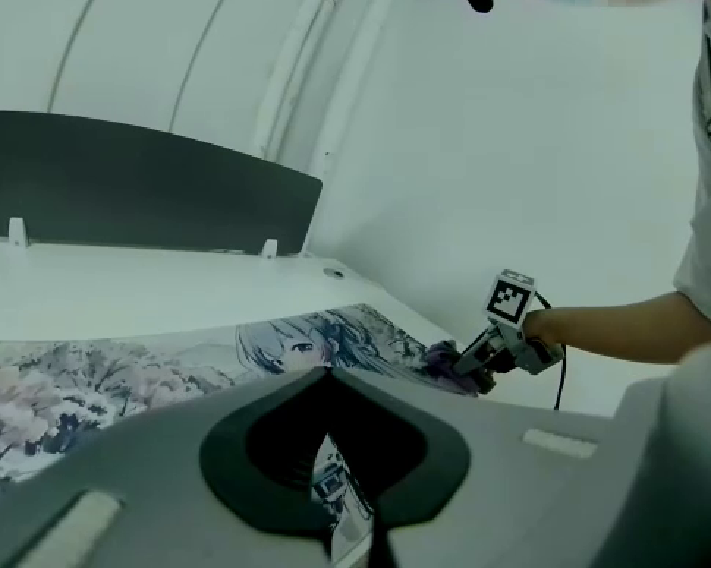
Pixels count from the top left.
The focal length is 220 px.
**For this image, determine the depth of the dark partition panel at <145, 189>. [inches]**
11.5 inches

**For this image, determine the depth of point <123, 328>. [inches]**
7.5 inches

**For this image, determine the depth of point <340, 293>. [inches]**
22.4 inches

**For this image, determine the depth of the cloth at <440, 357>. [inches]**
15.4 inches

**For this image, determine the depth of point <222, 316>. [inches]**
12.1 inches

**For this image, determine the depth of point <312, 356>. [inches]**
12.6 inches

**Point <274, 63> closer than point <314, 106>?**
yep

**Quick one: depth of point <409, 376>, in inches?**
14.3 inches

